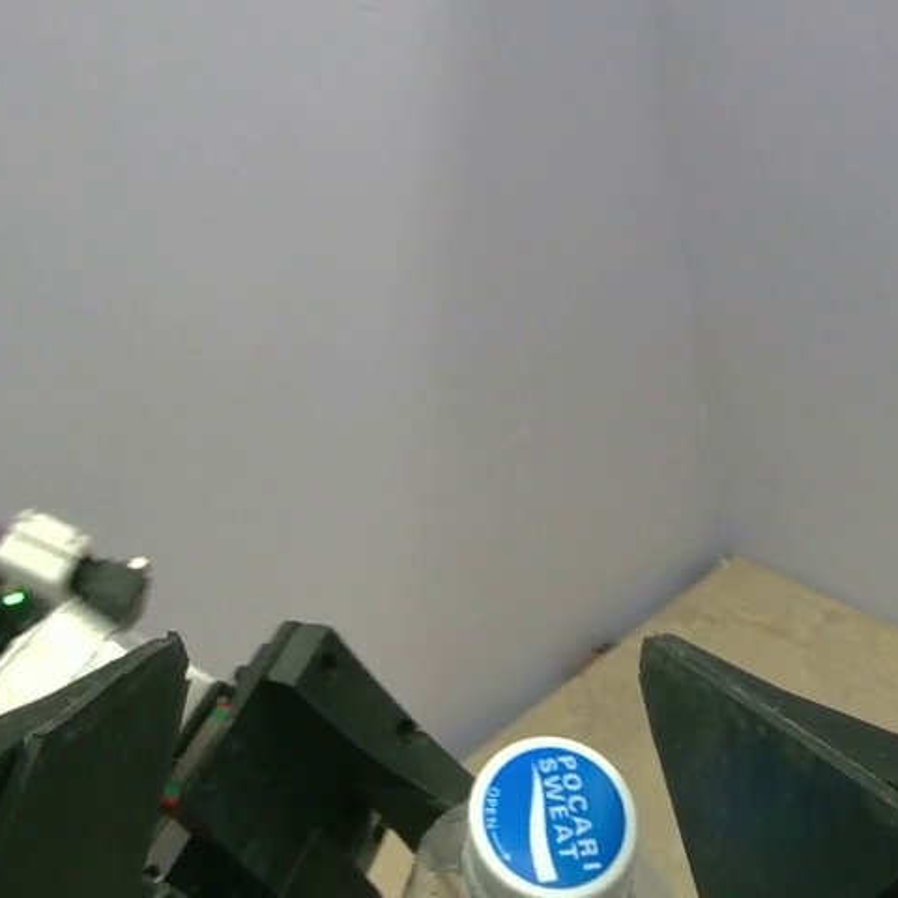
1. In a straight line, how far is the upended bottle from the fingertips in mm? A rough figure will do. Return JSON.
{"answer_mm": 37}
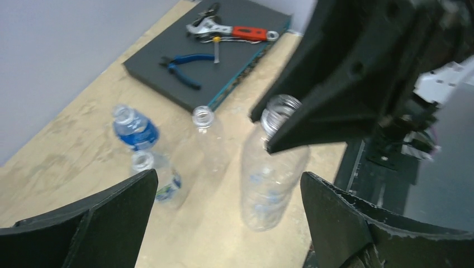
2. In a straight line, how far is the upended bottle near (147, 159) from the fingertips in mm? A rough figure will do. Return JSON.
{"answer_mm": 258}
